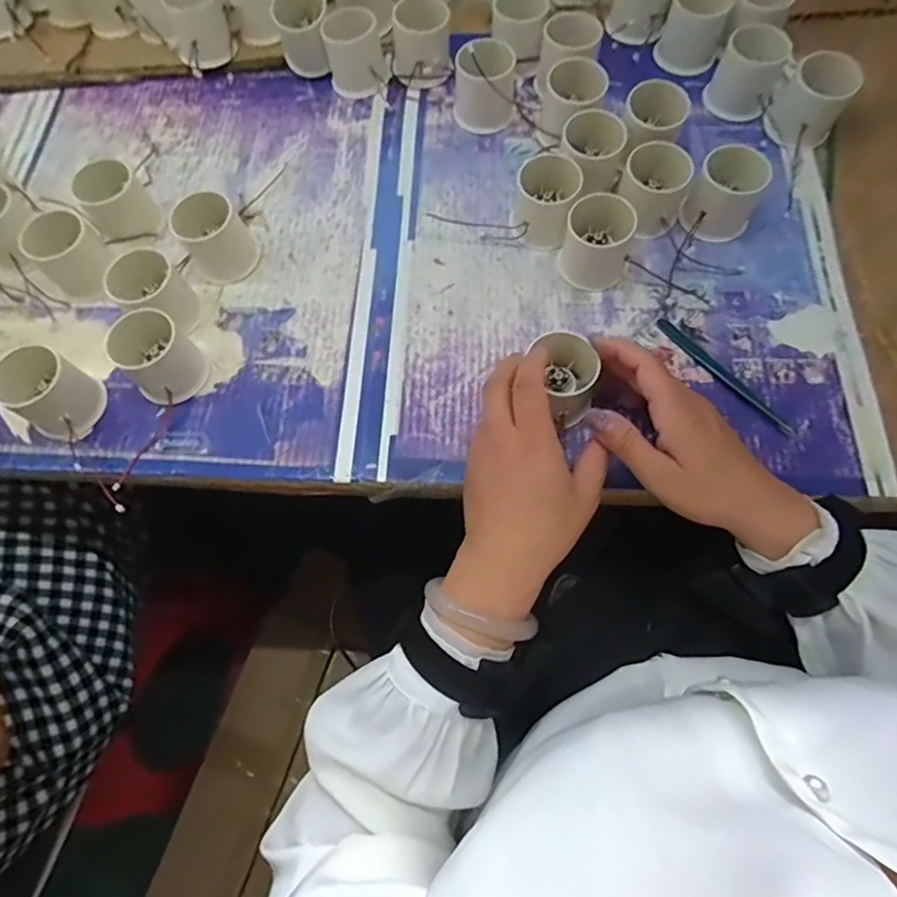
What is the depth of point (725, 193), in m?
0.42
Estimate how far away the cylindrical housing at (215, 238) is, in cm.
44.6
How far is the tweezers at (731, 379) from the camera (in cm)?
41.5
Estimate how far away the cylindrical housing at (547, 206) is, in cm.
45.3
